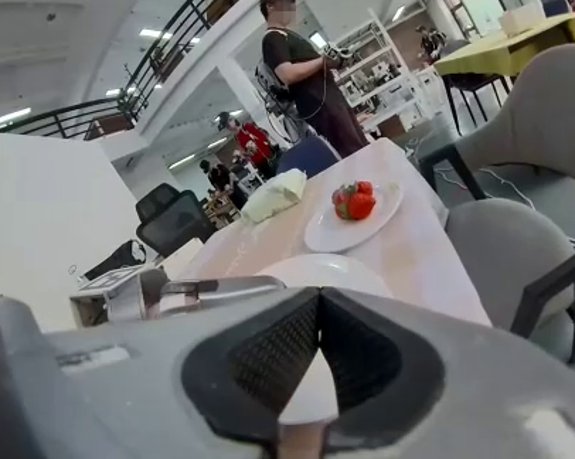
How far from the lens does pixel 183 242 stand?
1.531 meters

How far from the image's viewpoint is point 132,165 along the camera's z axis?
396.8 cm

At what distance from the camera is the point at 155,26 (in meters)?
2.685

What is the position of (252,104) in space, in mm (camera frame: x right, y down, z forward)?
(-546, -1754, 2719)

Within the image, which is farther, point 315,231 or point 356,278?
point 315,231

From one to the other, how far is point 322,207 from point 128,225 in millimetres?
2159

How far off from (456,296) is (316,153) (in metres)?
0.935

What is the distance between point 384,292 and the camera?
16.4 cm

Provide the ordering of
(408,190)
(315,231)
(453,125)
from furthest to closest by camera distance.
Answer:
(453,125) > (315,231) > (408,190)

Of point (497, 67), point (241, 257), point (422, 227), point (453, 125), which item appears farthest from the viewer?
point (453, 125)

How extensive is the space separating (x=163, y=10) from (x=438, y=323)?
5199 millimetres

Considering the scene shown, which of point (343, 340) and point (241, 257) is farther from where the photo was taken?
point (241, 257)

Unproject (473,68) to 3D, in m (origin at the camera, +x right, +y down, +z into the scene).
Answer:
(1.056, -0.870, 0.711)

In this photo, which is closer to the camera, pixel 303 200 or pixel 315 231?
pixel 315 231

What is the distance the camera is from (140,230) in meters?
1.414

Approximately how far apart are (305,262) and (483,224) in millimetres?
456

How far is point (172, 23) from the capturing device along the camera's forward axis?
239.0cm

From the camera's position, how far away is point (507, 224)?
1.108 ft

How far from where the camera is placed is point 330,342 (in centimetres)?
10.2

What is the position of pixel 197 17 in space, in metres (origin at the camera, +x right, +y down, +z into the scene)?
(-1.591, -3.179, 2.275)

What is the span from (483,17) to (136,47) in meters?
7.458

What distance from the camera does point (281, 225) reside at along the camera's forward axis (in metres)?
0.433

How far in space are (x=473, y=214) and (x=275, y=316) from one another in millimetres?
589
